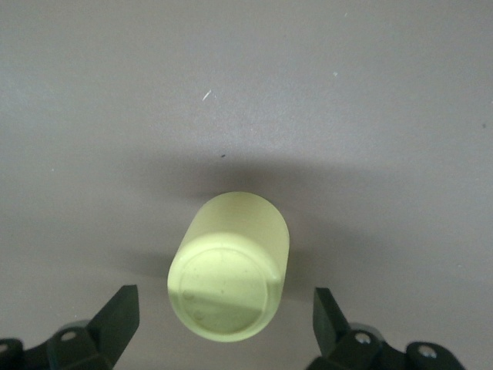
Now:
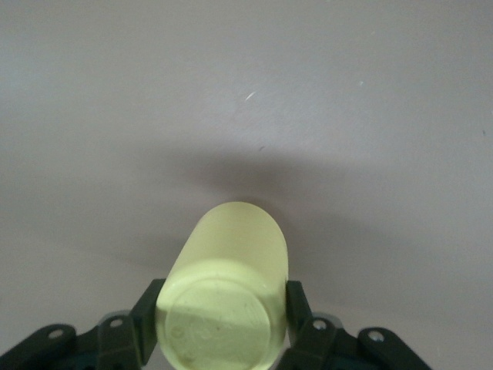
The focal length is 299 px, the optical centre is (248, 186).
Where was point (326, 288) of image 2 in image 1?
[308, 316]
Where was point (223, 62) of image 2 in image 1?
[175, 58]
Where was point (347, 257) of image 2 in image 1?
[330, 279]
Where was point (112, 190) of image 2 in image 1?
[57, 210]
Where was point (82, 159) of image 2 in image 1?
[20, 176]
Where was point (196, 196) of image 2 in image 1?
[152, 213]
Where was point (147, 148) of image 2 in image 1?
[93, 161]
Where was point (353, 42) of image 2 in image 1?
[323, 27]
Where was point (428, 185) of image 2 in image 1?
[422, 190]
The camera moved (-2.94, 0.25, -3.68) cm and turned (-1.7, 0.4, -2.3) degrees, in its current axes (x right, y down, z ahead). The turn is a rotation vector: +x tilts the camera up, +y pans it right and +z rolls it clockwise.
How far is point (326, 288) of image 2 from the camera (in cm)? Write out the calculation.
Match in image 1: (308, 316)
Lens distortion: small
Without the rotation = (308, 316) rotated by (1.7, -0.4, 2.3) degrees = (300, 308)
Parallax in x = 300 - 326 = -26 px
Pixels from centre = 300 - 248 = 52 px
Depth = (focal length * move right - pixels from centre * move ahead) / parallax = (299 * (-2.94) - 52 * (-3.68)) / (-26) = (-879.06 - (-191.36)) / (-26) = -687.7 / (-26) = 26.5 cm
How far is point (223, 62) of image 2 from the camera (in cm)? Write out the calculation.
Match in image 1: (175, 58)
Lens distortion: small
Without the rotation = (175, 58) rotated by (1.7, -0.4, 2.3) degrees = (177, 44)
Parallax in x = 177 - 223 = -46 px
Pixels from centre = 177 - 248 = -71 px
Depth = (focal length * move right - pixels from centre * move ahead) / parallax = (299 * (-2.94) - (-71) * (-3.68)) / (-46) = (-879.06 - 261.28) / (-46) = -1140.34 / (-46) = 24.8 cm
